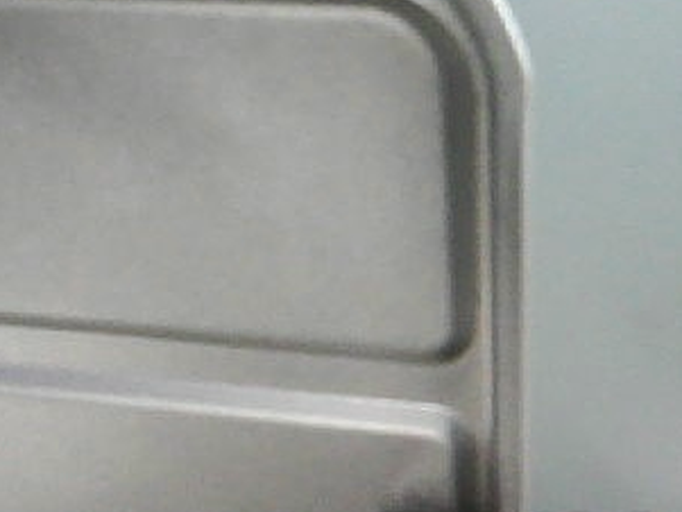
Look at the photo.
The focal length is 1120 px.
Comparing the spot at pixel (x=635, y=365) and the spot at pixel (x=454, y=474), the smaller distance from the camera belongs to the spot at pixel (x=454, y=474).
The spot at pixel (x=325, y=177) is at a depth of 5in.
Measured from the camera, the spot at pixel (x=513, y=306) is 5in away.
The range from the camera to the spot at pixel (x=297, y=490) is 5in.
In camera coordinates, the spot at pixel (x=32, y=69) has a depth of 5in.
